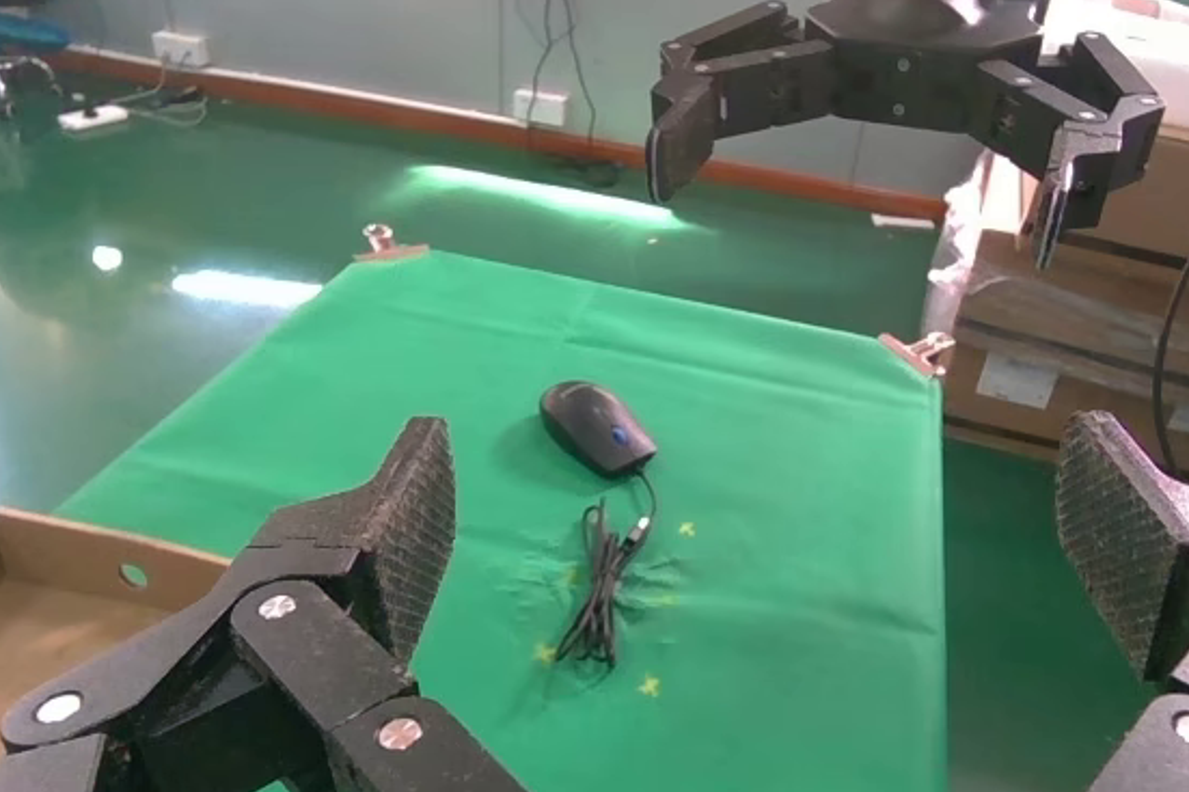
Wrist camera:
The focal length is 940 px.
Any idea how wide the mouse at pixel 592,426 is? About 6.0 cm
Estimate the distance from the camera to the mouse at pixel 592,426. About 73.6 cm
